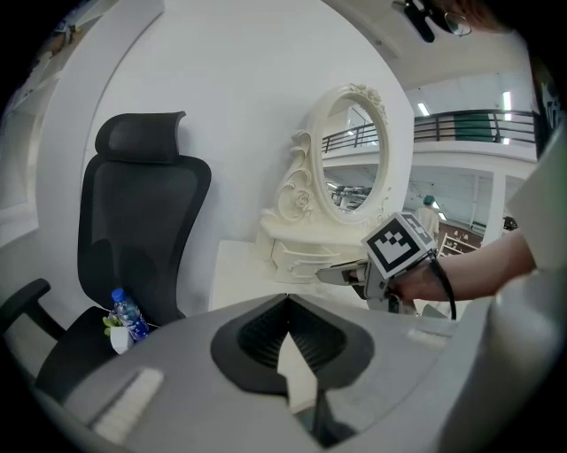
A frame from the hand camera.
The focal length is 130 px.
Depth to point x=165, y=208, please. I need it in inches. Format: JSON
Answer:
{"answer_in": 11.0}
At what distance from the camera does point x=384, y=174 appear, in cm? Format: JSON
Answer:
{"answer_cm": 60.4}
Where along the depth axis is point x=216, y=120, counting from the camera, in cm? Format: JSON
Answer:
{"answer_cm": 36.0}
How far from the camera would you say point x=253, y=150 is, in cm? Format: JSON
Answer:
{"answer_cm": 43.1}
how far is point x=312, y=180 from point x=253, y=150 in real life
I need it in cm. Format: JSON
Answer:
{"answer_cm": 23.2}
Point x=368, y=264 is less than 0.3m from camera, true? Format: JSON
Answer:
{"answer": true}
